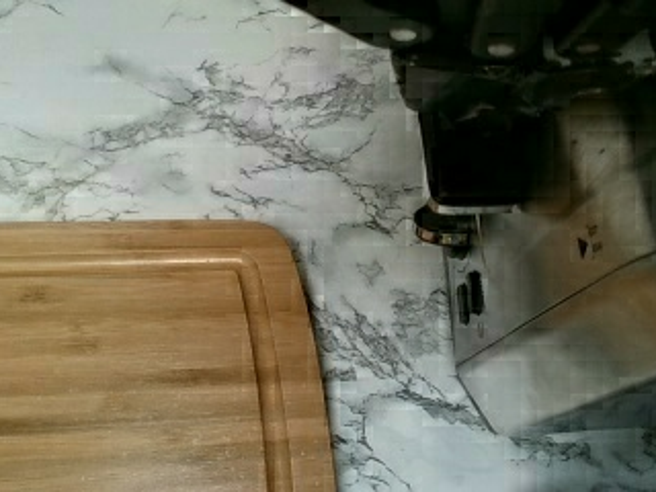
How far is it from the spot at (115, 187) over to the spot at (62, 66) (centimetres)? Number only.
7.5
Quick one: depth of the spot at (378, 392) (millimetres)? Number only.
279
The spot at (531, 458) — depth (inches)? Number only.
10.8
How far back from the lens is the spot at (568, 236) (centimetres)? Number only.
16.1
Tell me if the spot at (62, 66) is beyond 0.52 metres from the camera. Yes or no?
No.
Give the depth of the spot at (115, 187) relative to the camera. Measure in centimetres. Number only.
30.5
